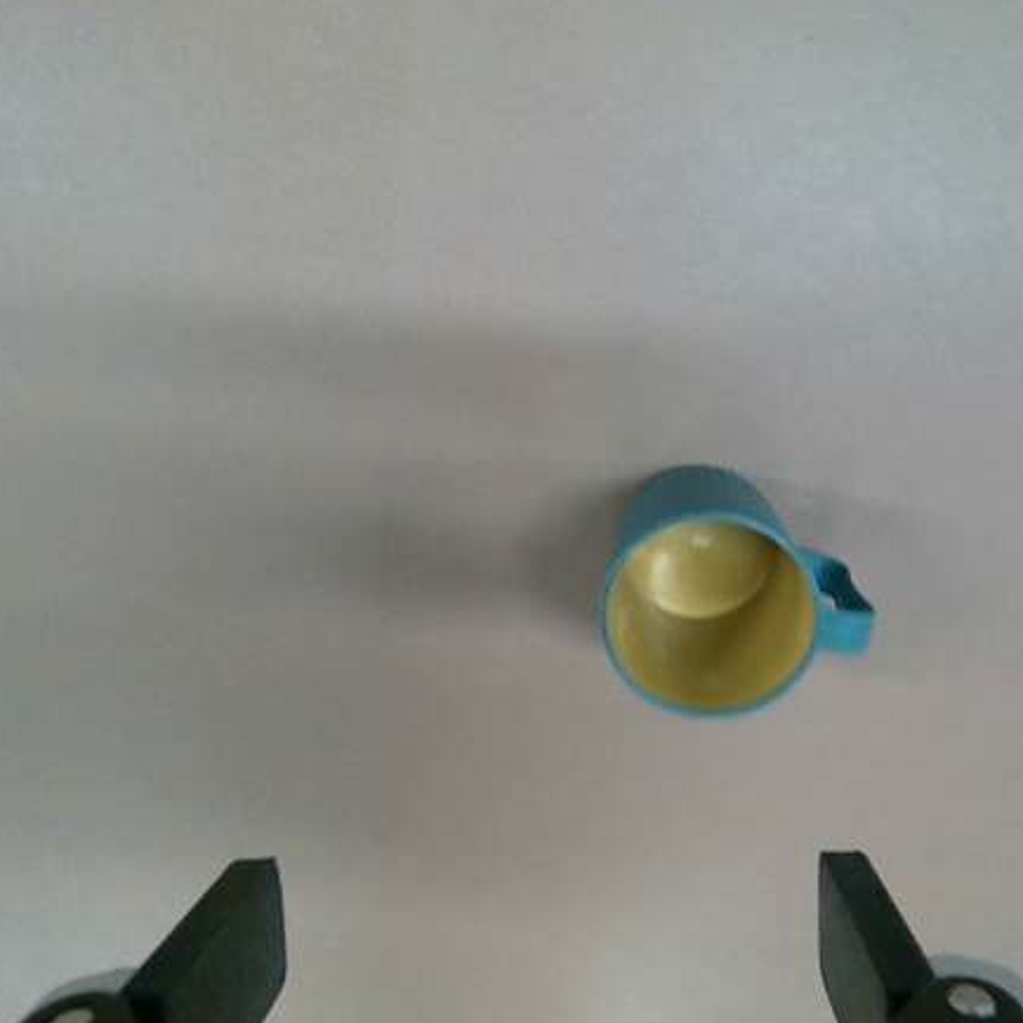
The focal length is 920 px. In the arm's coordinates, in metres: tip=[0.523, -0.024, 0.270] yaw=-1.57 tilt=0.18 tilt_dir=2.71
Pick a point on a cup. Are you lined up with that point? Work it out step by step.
Cup: at (717, 611)
Where the gripper would land: (622, 526)
Gap right in the picture ≈ 0.042 m
Gap up in the picture ≈ -0.043 m
Picture right, in the arm's axes = (cos(yaw), sin(yaw)) = (cos(-1.57), sin(-1.57)) = (0.001, -1.000)
Picture up, in the arm's axes = (-sin(yaw), cos(yaw)) = (1.000, 0.001)
Move = gap right · picture right + gap up · picture up = 0.042 · (0.001, -1.000) + (-0.043) · (1.000, 0.001) = (-0.043, -0.042) m
New position = tip + move = (0.523, -0.024) + (-0.043, -0.042) = (0.480, -0.066) m
Length of the move = √((-0.043)² + (-0.042)²) = 0.060 m
Lined up (within 0.02 m)? 0.060 ≥ 0.02, so no
